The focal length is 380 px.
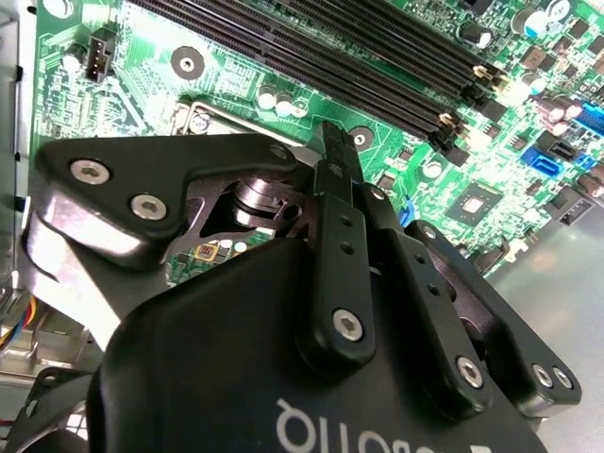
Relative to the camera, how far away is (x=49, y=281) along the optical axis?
81 millimetres

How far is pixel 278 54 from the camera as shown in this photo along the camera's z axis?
133 mm

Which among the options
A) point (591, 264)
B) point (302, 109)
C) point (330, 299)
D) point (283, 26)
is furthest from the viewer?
point (591, 264)

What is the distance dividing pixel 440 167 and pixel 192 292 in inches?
5.47

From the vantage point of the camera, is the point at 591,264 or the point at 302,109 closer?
the point at 302,109

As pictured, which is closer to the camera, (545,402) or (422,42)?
(545,402)

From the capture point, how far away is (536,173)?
0.180m

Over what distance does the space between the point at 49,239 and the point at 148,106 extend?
0.288 feet

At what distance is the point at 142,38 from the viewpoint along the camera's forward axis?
0.431 ft

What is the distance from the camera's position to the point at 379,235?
0.115 meters

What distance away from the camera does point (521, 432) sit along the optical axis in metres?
0.079

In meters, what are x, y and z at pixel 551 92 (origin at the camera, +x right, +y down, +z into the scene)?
(0.104, -0.055, 0.153)

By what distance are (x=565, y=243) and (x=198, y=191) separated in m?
0.207

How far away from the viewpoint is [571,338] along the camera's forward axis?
25.2 cm

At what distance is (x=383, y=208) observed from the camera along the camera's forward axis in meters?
0.130

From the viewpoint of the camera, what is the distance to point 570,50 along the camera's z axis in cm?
14.3

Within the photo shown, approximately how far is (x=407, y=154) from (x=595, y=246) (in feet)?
0.428

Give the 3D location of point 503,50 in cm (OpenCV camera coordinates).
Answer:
(7.7, -6.6, 14.0)

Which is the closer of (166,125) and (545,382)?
(545,382)

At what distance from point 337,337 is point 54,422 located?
157mm

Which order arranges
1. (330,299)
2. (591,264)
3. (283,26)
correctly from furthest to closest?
(591,264) → (283,26) → (330,299)

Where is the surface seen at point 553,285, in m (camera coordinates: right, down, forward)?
(0.154, 0.037, 0.225)

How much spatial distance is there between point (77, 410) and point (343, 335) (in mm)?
158
